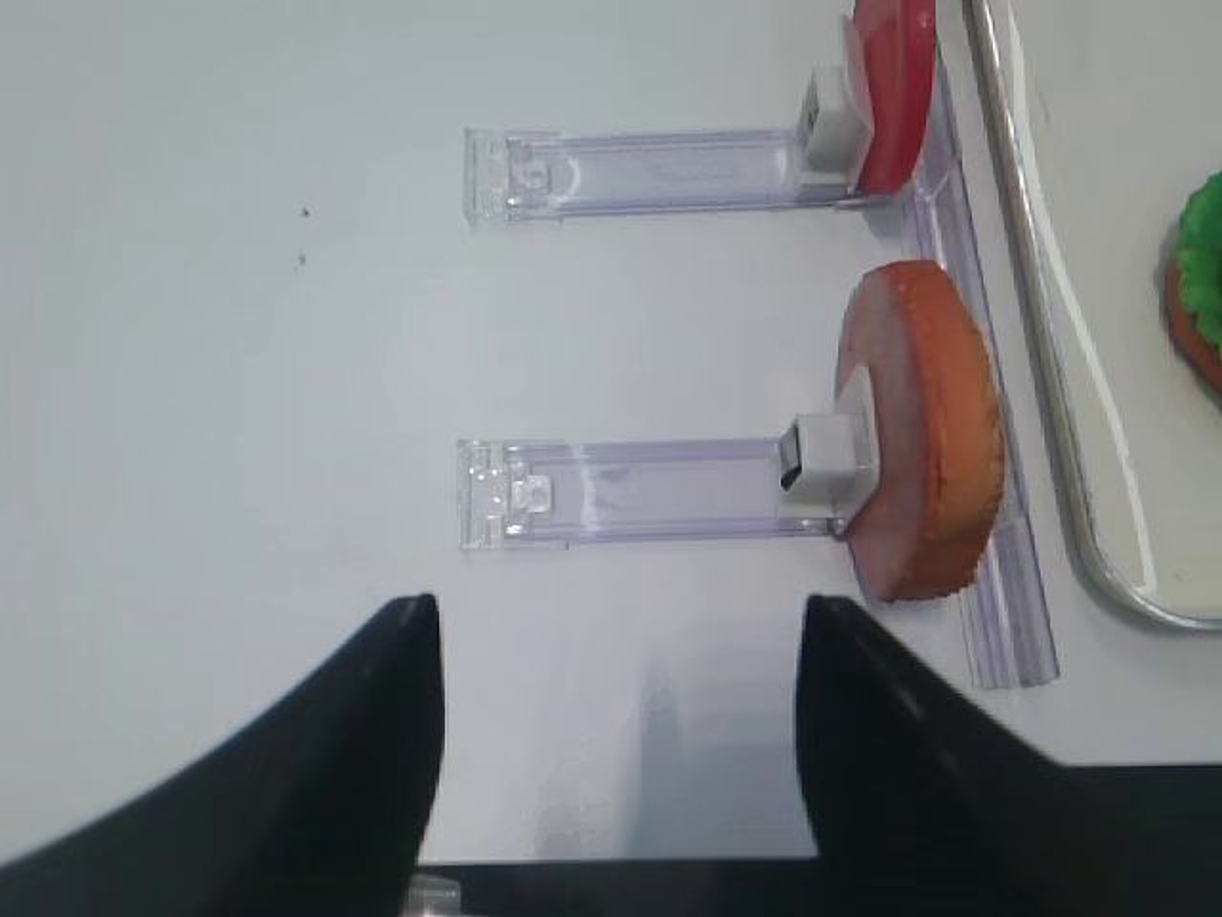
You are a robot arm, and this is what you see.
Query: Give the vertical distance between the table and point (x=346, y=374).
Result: 0.0 centimeters
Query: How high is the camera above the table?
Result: 30.5 centimeters
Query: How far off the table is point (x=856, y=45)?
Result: 5.0 centimeters
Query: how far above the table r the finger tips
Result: 18.2 centimeters
